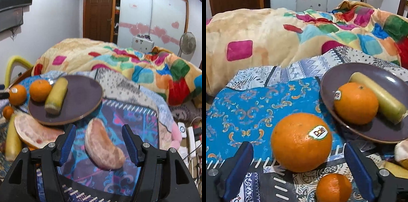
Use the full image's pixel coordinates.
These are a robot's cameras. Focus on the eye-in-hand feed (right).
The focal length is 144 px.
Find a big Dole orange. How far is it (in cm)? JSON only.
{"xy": [301, 142], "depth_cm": 12.7}
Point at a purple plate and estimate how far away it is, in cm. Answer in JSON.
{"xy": [391, 81], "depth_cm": 25.2}
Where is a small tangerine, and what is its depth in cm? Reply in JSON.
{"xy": [333, 190], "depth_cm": 11.4}
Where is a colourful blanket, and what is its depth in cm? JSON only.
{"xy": [299, 32], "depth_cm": 49.9}
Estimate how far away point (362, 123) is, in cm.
17.1
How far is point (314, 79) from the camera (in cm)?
27.0
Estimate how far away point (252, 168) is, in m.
0.15
